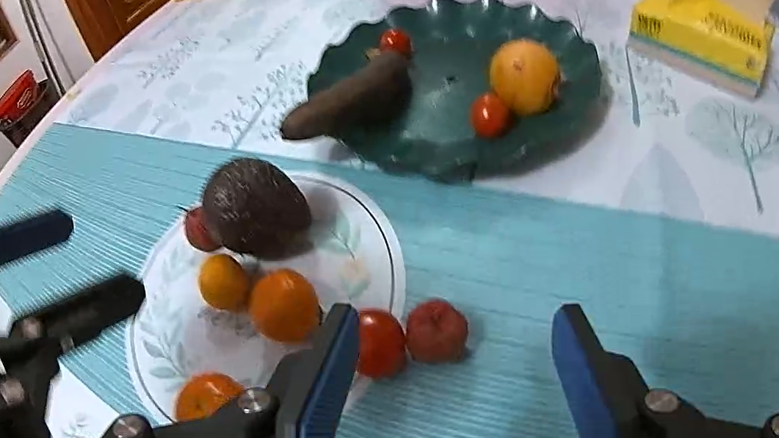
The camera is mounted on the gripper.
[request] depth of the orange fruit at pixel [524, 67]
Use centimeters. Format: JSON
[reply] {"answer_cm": 30.5}
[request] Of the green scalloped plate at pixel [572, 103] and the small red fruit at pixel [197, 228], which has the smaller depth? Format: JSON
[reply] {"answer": "small red fruit"}
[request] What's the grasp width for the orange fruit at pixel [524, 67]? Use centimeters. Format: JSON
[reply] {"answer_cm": 5.4}
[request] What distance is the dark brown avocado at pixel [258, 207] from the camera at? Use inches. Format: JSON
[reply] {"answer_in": 9.6}
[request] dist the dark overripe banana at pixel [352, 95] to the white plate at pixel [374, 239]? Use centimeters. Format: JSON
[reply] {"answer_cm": 10.2}
